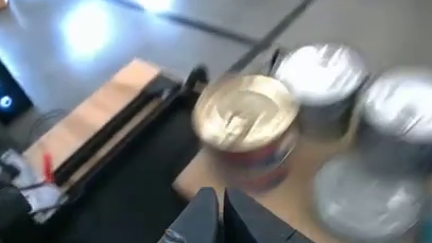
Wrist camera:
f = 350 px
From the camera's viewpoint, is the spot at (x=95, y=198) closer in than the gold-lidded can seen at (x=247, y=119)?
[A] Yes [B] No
[B]
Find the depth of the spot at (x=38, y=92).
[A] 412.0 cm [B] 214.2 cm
[B]
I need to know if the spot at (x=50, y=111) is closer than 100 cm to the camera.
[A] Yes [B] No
[B]
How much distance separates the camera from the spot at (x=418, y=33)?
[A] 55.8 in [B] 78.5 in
[B]
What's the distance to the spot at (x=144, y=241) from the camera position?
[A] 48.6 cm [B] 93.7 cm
[A]
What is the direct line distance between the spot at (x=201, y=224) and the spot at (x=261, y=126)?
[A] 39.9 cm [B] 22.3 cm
[B]
